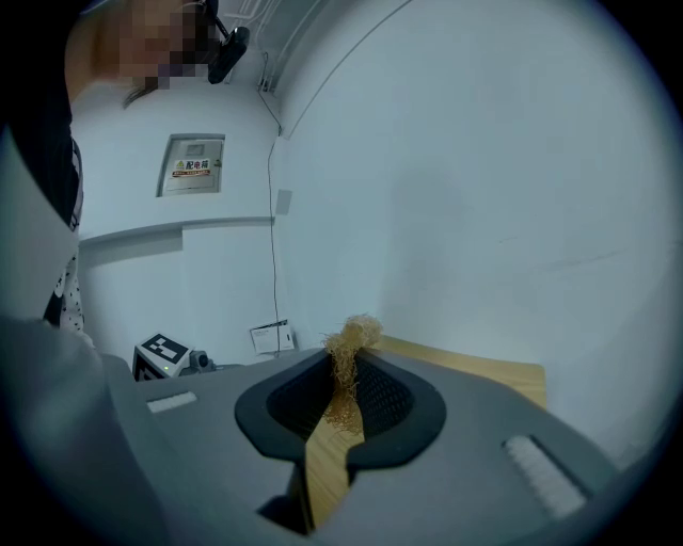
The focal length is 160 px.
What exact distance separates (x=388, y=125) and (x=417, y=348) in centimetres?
76.0

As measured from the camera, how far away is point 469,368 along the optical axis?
31.2 centimetres

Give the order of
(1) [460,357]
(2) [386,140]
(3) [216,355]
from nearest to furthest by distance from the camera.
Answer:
(1) [460,357], (2) [386,140], (3) [216,355]

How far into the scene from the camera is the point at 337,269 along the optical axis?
76.6 cm

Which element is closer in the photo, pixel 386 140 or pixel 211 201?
pixel 386 140

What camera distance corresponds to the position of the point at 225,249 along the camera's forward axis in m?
0.976

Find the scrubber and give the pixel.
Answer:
(352, 333)

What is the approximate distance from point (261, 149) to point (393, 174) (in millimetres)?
1238

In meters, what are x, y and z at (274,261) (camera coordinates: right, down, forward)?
(-0.510, -0.052, 1.166)

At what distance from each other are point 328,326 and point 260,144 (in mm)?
1522

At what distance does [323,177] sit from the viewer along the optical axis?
766 millimetres

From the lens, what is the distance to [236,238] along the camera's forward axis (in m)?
1.017

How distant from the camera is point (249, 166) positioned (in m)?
1.035

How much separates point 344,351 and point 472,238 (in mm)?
416

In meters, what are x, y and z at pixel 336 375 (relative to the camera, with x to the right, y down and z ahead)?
(-0.004, 0.071, 0.096)

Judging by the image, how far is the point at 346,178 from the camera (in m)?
0.643

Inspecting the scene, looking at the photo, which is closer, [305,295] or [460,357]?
[460,357]

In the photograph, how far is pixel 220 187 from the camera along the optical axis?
0.932 meters
